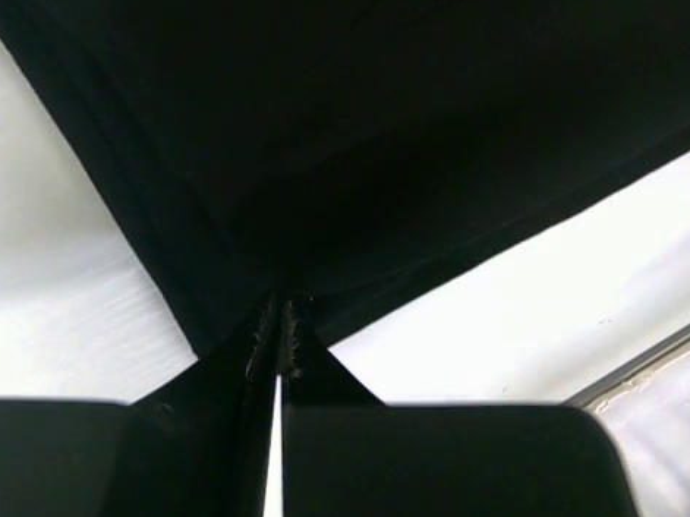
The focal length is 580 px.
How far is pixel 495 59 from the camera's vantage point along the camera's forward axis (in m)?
0.160

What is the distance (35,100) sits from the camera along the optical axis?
0.381ft

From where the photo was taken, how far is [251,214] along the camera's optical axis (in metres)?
0.154

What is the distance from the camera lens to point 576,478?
1.29 inches

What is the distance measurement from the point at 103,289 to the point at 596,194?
0.590 feet

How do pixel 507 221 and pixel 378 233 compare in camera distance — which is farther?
pixel 507 221

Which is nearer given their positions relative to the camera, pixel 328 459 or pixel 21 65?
pixel 328 459

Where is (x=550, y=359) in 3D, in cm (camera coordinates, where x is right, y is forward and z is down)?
(10.3, 30.0, 5.1)

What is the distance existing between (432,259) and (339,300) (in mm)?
35

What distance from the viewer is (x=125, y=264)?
0.151m

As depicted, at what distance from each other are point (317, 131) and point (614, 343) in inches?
9.78

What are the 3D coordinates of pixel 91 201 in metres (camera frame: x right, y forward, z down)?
(-0.062, 0.136, -0.014)

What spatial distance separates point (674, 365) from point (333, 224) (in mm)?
293

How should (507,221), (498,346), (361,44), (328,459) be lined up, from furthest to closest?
(498,346)
(507,221)
(361,44)
(328,459)

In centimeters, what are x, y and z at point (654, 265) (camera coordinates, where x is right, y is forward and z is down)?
(15.1, 29.2, 0.3)

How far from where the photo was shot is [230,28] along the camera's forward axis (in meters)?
0.122

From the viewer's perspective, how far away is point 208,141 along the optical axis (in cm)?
13.6

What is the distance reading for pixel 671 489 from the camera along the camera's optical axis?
1.914 feet

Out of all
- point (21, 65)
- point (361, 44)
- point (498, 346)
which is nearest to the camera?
point (21, 65)

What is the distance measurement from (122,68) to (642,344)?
12.93 inches

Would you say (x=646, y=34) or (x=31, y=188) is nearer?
(x=31, y=188)

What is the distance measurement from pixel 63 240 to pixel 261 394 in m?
0.081

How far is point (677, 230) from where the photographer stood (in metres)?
0.281
